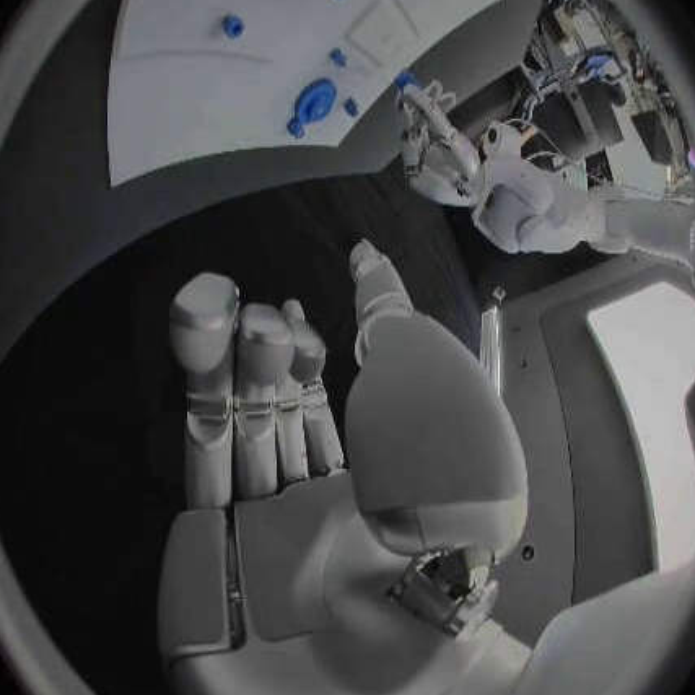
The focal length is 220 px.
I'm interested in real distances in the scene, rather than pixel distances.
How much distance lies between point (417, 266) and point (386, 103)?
123.6 centimetres

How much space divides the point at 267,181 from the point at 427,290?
140.9cm

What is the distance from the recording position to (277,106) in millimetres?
195

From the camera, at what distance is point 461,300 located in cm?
214.9

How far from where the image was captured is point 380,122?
1.290 feet

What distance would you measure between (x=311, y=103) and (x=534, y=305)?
9.605ft

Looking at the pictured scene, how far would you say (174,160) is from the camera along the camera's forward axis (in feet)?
0.510

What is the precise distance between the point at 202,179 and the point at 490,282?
3.196 meters

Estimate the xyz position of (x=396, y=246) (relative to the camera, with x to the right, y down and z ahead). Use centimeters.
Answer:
(30.9, -50.9, 130.7)

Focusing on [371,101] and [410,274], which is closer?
[371,101]

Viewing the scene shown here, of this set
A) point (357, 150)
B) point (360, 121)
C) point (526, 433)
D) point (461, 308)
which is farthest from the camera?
point (461, 308)

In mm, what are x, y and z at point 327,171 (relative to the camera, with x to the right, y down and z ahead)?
(-48, -353, 482)

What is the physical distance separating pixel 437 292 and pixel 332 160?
1453 millimetres

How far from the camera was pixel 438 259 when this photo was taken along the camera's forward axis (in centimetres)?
184.2

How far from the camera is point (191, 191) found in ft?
0.724

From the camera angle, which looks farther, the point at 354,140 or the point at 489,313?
the point at 489,313

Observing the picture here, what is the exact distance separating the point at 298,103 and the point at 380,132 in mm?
328

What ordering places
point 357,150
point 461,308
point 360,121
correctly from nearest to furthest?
1. point 360,121
2. point 357,150
3. point 461,308

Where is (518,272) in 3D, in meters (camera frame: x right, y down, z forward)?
(2.202, -0.766, 2.265)

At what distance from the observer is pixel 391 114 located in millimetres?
379

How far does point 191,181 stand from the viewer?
20.6cm

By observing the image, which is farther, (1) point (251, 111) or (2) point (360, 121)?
(2) point (360, 121)

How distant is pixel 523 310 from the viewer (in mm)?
2168
